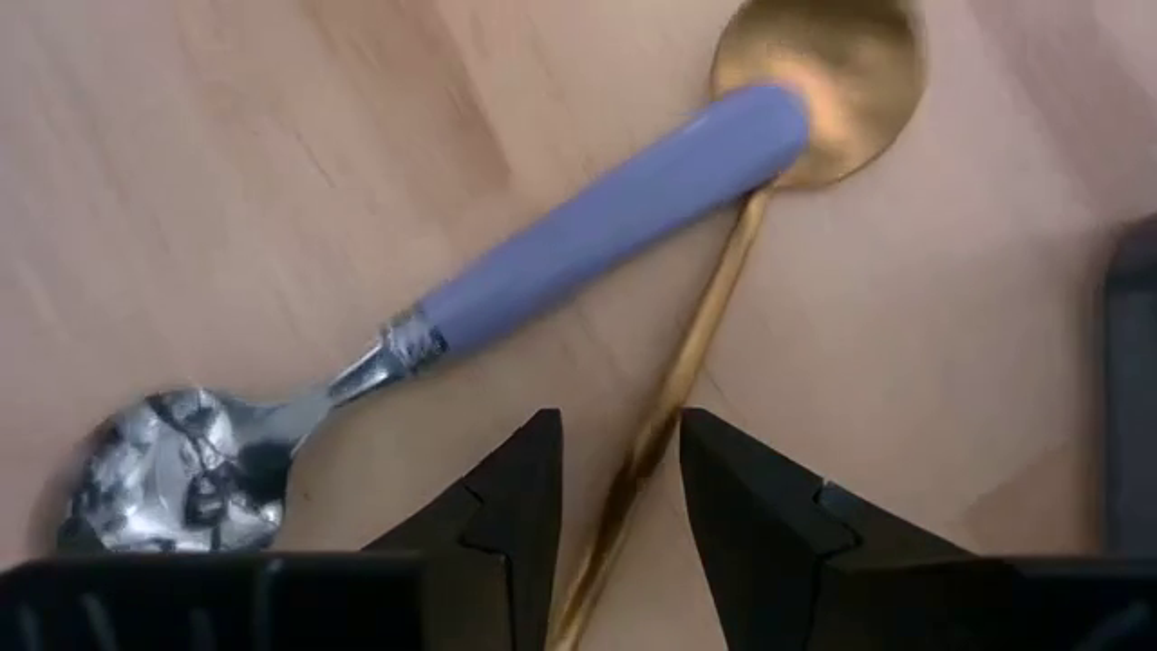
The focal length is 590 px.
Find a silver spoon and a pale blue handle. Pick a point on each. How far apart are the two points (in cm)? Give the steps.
Silver spoon: pixel (174, 485), depth ≈ 10.4 cm
Pale blue handle: pixel (742, 143), depth ≈ 11.6 cm
Gap in the image plane ≈ 12.4 cm
Depth gap = 11.6 - 10.4 = 1.2 cm
Straight-line distance = √(gap in the image plane² + depth gap²) = √(12.4² + 1.2²) = 12.5 cm
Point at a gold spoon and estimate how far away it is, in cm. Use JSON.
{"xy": [834, 47], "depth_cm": 11.9}
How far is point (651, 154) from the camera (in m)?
0.116
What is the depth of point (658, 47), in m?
0.128
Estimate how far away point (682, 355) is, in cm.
11.7
